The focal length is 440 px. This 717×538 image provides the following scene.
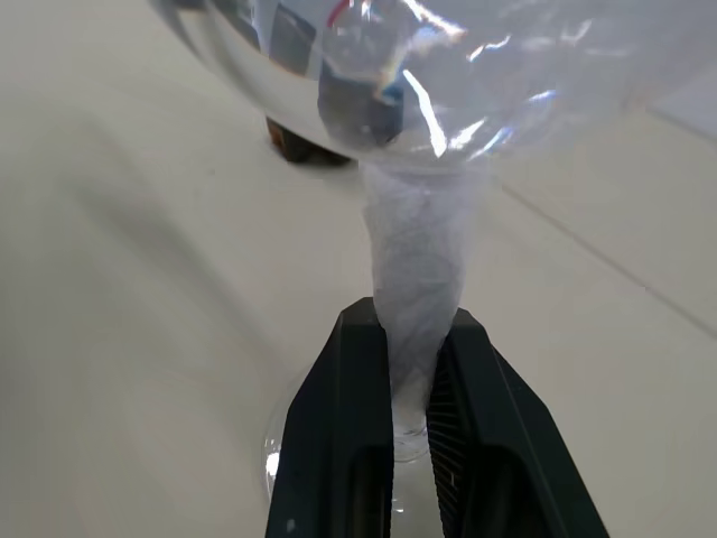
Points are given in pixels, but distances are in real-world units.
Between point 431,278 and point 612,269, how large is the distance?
22.7cm

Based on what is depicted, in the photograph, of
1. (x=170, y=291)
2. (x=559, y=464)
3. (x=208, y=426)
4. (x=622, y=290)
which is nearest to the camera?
(x=559, y=464)

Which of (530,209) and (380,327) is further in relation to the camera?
(530,209)

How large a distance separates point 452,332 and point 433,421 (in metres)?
0.016

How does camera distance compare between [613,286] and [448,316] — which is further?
[613,286]

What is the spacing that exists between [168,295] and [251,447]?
0.073 m

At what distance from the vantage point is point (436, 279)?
0.234 feet

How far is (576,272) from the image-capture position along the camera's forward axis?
0.242 m

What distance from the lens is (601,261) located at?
0.255 metres

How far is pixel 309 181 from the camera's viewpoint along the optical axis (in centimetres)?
25.2

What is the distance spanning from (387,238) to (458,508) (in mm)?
43

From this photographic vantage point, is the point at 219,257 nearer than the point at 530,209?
Yes

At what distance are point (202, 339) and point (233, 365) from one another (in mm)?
17

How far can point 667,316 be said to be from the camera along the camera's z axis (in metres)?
0.231

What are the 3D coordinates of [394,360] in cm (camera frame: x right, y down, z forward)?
(0.7, 1.5, 7.3)

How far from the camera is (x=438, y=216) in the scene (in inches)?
2.74

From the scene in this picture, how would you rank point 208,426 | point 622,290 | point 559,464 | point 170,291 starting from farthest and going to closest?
point 622,290 → point 170,291 → point 208,426 → point 559,464

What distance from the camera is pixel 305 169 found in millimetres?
260

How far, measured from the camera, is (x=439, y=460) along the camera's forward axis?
7.0cm

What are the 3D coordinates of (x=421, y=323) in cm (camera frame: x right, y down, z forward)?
(1.1, 0.9, 7.2)

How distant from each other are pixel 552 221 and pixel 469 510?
0.785 ft

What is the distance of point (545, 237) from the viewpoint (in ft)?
0.845

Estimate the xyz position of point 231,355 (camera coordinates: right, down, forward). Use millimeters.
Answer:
(-45, 31, 160)
